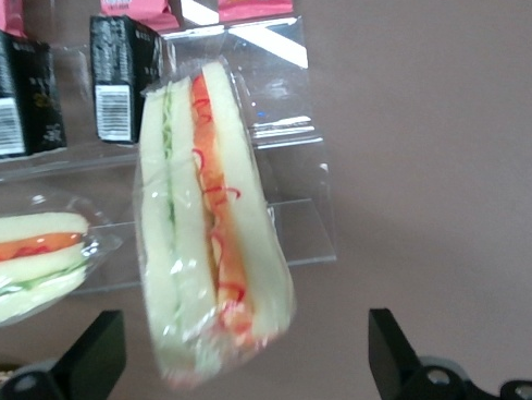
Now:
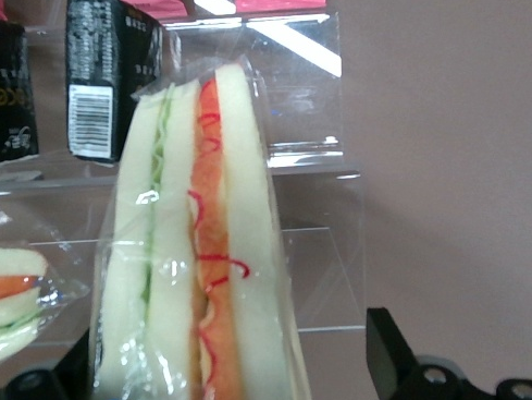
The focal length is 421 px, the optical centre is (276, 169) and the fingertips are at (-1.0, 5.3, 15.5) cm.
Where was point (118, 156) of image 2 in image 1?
[136, 137]
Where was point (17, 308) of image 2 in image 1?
[69, 257]
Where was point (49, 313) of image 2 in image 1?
[92, 261]
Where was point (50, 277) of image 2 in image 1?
[91, 234]
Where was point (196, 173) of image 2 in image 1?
[196, 137]
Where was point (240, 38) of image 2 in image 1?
[224, 42]
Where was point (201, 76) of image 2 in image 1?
[192, 73]
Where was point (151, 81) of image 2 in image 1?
[156, 79]
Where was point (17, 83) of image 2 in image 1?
[49, 89]
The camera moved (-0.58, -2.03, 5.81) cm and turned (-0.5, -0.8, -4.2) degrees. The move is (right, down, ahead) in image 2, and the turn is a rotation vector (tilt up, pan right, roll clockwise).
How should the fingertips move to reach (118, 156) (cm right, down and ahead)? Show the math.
Match in image 1: (136, 137)
Lens distortion: small
With the camera's turn undone = (136, 137) rotated by (0.5, 0.8, 4.2) degrees = (145, 124)
Shift in y = 124 - 156 = -32 px
Pixels from centre = 124 - 169 = -45 px
Depth = (focal length × move down - pixels from centre × move ahead) / shift = (421 × (-2.03) - (-45) × 5.81) / (-32) = (-854.63 - (-261.45)) / (-32) = -593.18 / (-32) = 18.5 cm
Right of the camera = (x - centre x) × depth / focal length = (118 - 276) × 18.5 / 421 = -6.9 cm
Down from the camera = (y - centre y) × depth / focal length = (156 - 169) × 18.5 / 421 = -0.6 cm
Offset = (right, down, depth) - fingertips = (-6.9, -0.6, 18.5) - (-1.0, 5.3, 15.5) = (-5.9, -5.9, 3.0) cm
Is that point where the fingertips would close? no
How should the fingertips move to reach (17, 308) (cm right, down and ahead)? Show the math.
Match in image 1: (69, 257)
Lens distortion: small
With the camera's turn undone = (69, 257) rotated by (0.5, 0.8, 4.2) degrees = (71, 238)
Shift in y = 238 - 308 = -70 px
Pixels from centre = 238 - 169 = 69 px
Depth = (focal length × move down - pixels from centre × move ahead) / shift = (421 × (-2.03) - 69 × 5.81) / (-70) = (-854.63 - 400.89) / (-70) = -1255.52 / (-70) = 17.9 cm
Right of the camera = (x - centre x) × depth / focal length = (17 - 276) × 17.9 / 421 = -11.0 cm
Down from the camera = (y - centre y) × depth / focal length = (308 - 169) × 17.9 / 421 = 5.9 cm
Offset = (right, down, depth) - fingertips = (-11.0, 5.9, 17.9) - (-1.0, 5.3, 15.5) = (-10.0, 0.6, 2.4) cm
Is that point where the fingertips would close? no
